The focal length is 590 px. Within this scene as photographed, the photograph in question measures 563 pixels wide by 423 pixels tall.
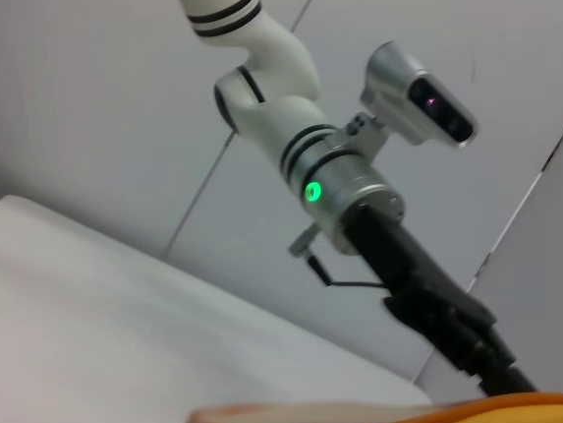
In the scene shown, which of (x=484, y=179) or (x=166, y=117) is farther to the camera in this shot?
(x=484, y=179)

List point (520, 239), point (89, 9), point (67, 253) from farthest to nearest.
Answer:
point (520, 239) > point (89, 9) > point (67, 253)

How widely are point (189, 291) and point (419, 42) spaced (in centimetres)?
45.8

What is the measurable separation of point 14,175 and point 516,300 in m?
0.687

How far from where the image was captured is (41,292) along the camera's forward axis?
54.2cm

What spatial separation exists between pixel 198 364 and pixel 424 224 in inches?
17.70

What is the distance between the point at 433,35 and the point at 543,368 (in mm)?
462

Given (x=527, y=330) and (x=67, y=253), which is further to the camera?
(x=527, y=330)

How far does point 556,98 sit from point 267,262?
492 millimetres

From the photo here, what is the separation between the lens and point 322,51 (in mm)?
799

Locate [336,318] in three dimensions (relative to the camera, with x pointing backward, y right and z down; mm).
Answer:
(-879, 82, 158)

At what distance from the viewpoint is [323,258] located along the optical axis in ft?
2.825

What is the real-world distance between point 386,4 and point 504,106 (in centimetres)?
23.2

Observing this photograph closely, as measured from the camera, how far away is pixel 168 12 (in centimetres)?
75.7

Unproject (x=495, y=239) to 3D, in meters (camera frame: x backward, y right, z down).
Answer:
(-0.904, 0.328, 0.043)

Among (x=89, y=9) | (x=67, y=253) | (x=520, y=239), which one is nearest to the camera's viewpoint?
(x=67, y=253)

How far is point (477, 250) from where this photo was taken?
0.903 m

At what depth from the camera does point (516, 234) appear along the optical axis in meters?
0.886

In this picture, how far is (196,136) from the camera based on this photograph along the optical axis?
2.619 ft

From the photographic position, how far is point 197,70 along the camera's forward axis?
77.9 cm

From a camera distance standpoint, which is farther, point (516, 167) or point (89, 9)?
point (516, 167)

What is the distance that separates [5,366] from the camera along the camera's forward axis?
1.385 feet

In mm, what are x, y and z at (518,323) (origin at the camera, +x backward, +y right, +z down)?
(-808, 323, 152)
